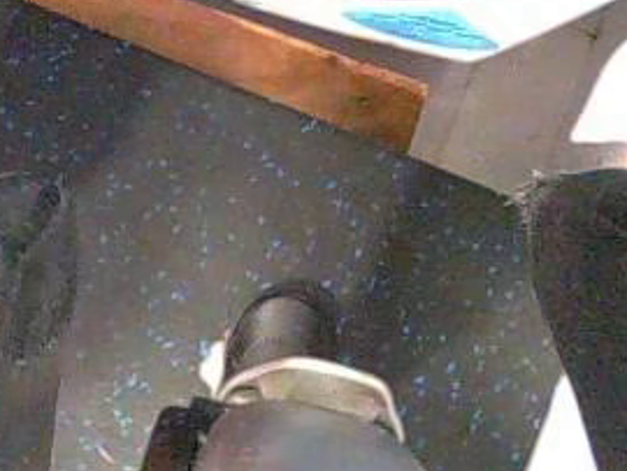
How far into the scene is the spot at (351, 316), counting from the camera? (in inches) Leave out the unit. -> 25.1
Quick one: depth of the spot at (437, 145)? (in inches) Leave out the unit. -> 27.5
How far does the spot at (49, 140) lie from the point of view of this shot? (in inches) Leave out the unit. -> 23.9
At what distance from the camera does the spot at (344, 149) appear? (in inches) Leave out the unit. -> 24.8
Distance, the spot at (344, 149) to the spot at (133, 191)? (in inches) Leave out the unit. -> 5.6
